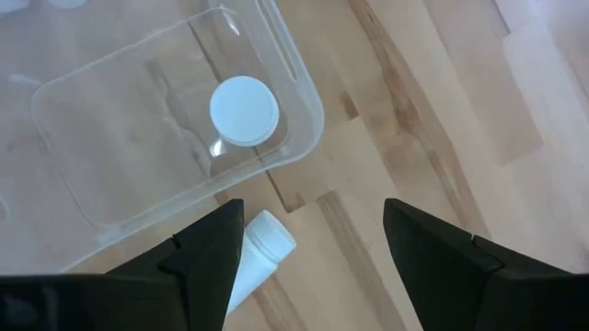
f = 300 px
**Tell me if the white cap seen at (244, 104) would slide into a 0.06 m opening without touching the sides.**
Yes.

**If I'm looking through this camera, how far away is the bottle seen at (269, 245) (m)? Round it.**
About 0.20 m.

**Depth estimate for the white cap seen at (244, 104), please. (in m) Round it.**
About 0.16 m.

